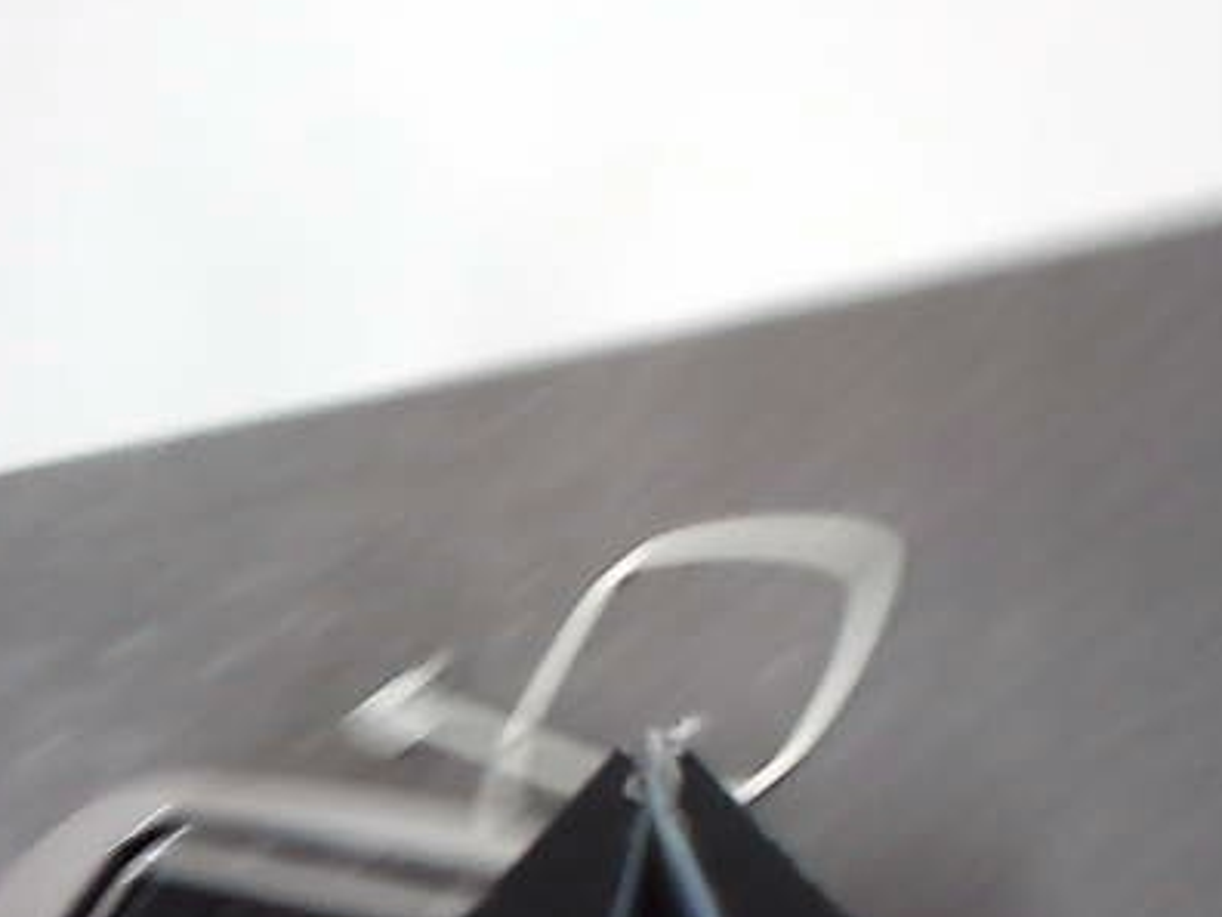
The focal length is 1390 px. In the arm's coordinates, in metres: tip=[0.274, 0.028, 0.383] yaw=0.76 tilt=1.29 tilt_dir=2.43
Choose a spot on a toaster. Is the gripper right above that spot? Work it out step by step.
Toaster: at (128, 909)
Going straight down, the gripper lands: below the picture
Gap right in the picture: about -0.230 m
Gap up in the picture: about 0.163 m
Picture right, in the arm's axes = (cos(yaw), sin(yaw)) = (cos(0.76), sin(0.76)) = (0.725, 0.689)
Picture up, in the arm's axes = (-sin(yaw), cos(yaw)) = (-0.689, 0.725)
Move = gap right * picture right + gap up * picture up = -0.230 * (0.725, 0.689) + 0.163 * (-0.689, 0.725) = (-0.279, -0.040) m
Target = tip + move = (0.274, 0.028) + (-0.279, -0.040) = (-0.005, -0.012) m
Distance to move = sqrt((-0.279)^2 + (-0.040)^2) = 0.282 m
Lined up (within 0.02 m)? 0.282 >= 0.02, so no
